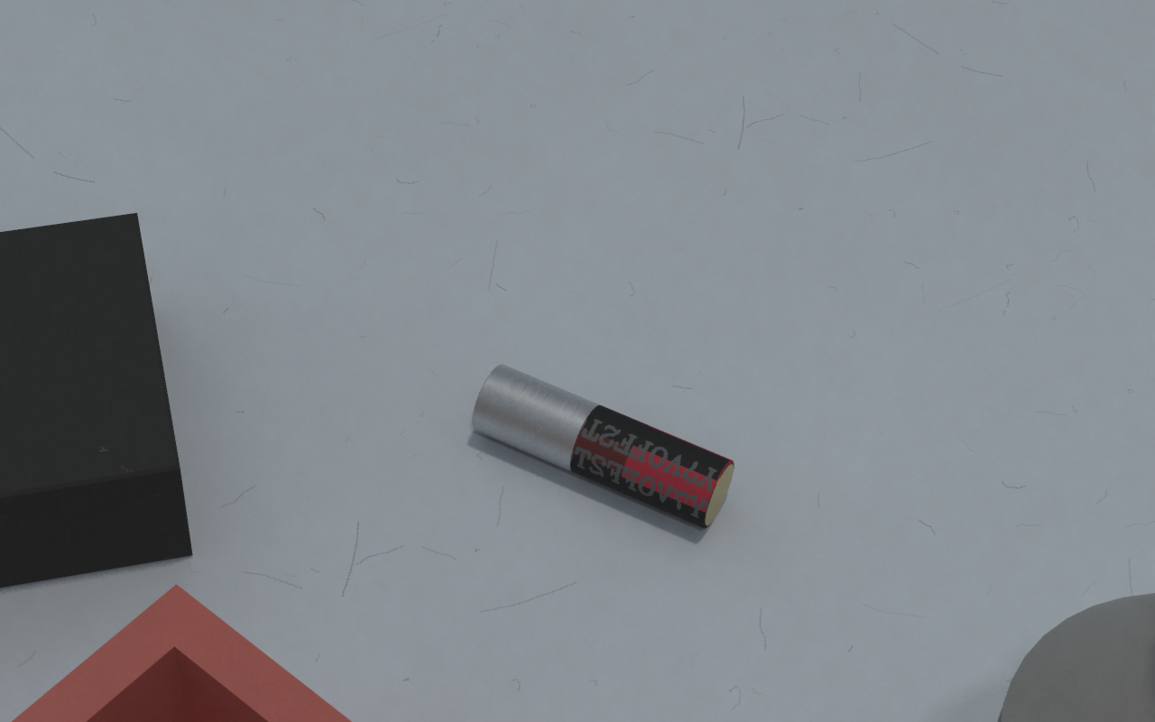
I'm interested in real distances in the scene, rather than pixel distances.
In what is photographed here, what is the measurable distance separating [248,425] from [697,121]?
0.552 feet

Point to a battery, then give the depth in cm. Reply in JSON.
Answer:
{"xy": [603, 445], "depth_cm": 56.4}

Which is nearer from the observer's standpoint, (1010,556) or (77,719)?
(77,719)

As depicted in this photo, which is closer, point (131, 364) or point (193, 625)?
point (193, 625)

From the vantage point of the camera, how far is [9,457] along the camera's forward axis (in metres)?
0.530

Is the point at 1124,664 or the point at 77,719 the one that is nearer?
the point at 1124,664

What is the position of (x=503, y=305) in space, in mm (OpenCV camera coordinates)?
(-20, -15, 616)

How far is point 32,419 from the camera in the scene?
1.765ft

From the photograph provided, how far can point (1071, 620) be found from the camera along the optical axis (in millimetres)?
406

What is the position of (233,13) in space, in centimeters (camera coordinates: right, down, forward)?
(-10.4, -10.5, 68.9)

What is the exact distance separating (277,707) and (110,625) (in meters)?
0.113

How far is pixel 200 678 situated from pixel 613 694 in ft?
0.392

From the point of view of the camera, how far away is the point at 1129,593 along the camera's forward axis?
22.13 inches

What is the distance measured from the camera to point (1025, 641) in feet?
1.810

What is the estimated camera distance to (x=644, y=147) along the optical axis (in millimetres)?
658

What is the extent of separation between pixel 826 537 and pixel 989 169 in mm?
145

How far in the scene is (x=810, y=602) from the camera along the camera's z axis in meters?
0.556

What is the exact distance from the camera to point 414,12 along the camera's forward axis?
2.273 ft
